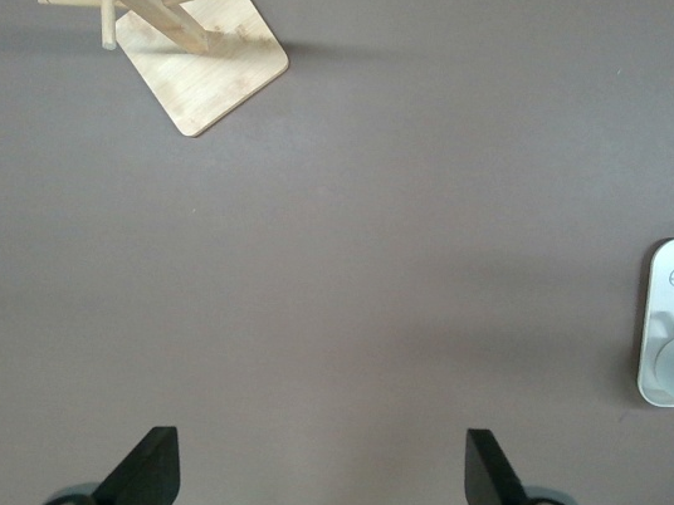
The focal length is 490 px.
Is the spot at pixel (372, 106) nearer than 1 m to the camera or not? yes
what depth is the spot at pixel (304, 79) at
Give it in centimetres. around 59.8 cm
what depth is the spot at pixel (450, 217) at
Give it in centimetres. around 60.7 cm
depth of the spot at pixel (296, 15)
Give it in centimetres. around 59.0 cm
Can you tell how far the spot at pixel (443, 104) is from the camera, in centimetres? around 59.1 cm
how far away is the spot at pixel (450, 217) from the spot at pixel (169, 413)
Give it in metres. around 0.461 m
